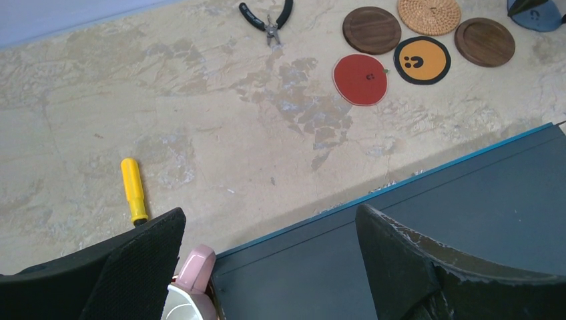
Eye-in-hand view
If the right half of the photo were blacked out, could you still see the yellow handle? yes
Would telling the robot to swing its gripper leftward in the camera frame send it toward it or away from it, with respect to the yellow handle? toward it
